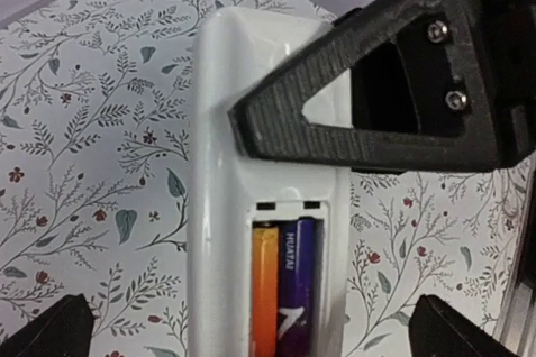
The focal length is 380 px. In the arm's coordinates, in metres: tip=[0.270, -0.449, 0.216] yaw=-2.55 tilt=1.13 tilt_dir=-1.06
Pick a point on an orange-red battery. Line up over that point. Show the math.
Orange-red battery: pixel (264, 294)
Where the gripper would land: (250, 324)
Gap right in the picture ≈ 0.002 m
Gap up in the picture ≈ 0.007 m
Picture right, in the arm's axes = (cos(yaw), sin(yaw)) = (cos(-2.55), sin(-2.55)) = (-0.830, -0.558)
Picture up, in the arm's axes = (-sin(yaw), cos(yaw)) = (0.558, -0.830)
Move = gap right × picture right + gap up × picture up = 0.002 × (-0.830, -0.558) + 0.007 × (0.558, -0.830) = (0.002, -0.007) m
Target = tip + move = (0.270, -0.449) + (0.002, -0.007) = (0.272, -0.456) m
Distance to move = √(0.002² + (-0.007)²) = 0.007 m
Lined up to begin with (within 0.02 m)? 0.007 < 0.02, so yes
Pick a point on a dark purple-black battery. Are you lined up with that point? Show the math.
Dark purple-black battery: pixel (298, 290)
Where the gripper would land: (250, 324)
Gap right in the picture ≈ 0.012 m
Gap up in the picture ≈ 0.009 m
Picture right, in the arm's axes = (cos(yaw), sin(yaw)) = (cos(-2.55), sin(-2.55)) = (-0.830, -0.558)
Picture up, in the arm's axes = (-sin(yaw), cos(yaw)) = (0.558, -0.830)
Move = gap right × picture right + gap up × picture up = 0.012 × (-0.830, -0.558) + 0.009 × (0.558, -0.830) = (-0.005, -0.014) m
Target = tip + move = (0.270, -0.449) + (-0.005, -0.014) = (0.265, -0.463) m
Distance to move = √((-0.005)² + (-0.014)²) = 0.015 m
Lined up (within 0.02 m)? 0.015 < 0.02, so yes
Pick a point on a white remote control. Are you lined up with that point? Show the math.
White remote control: pixel (232, 145)
Where the gripper would land: (250, 324)
Gap right in the picture ≈ -0.010 m
Gap up in the picture ≈ 0.039 m
Picture right, in the arm's axes = (cos(yaw), sin(yaw)) = (cos(-2.55), sin(-2.55)) = (-0.830, -0.558)
Picture up, in the arm's axes = (-sin(yaw), cos(yaw)) = (0.558, -0.830)
Move = gap right × picture right + gap up × picture up = -0.010 × (-0.830, -0.558) + 0.039 × (0.558, -0.830) = (0.030, -0.027) m
Target = tip + move = (0.270, -0.449) + (0.030, -0.027) = (0.300, -0.476) m
Distance to move = √(0.030² + (-0.027)²) = 0.040 m
Lined up (within 0.02 m)? 0.040 ≥ 0.02, so no
